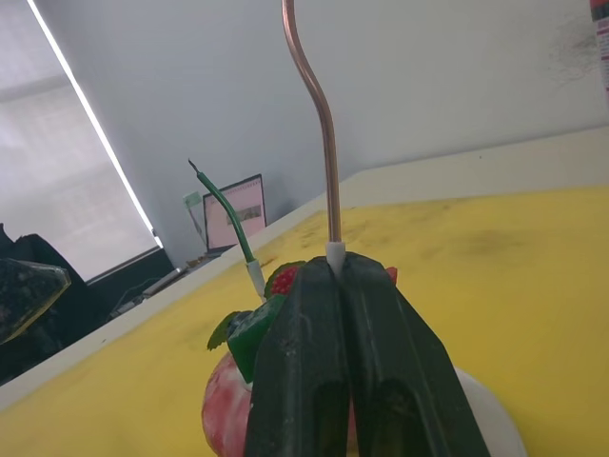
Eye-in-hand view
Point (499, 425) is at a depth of 13.7 cm.
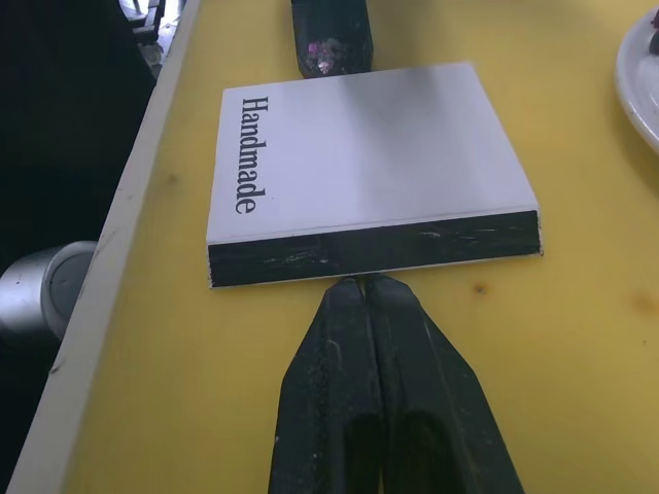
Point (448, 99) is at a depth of 12.6 cm.
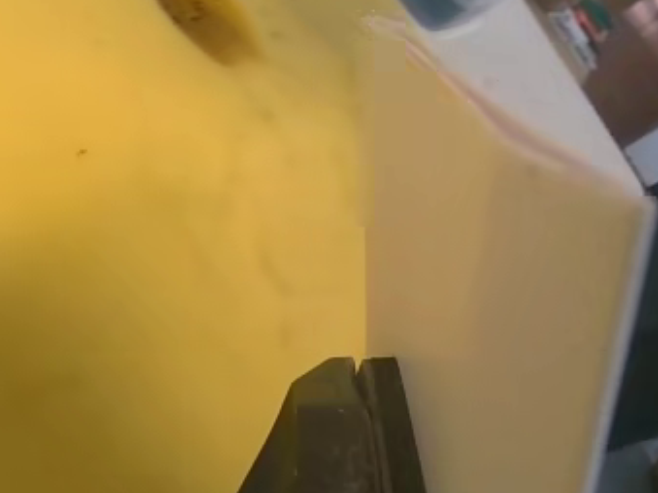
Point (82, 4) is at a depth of 19.6 cm.
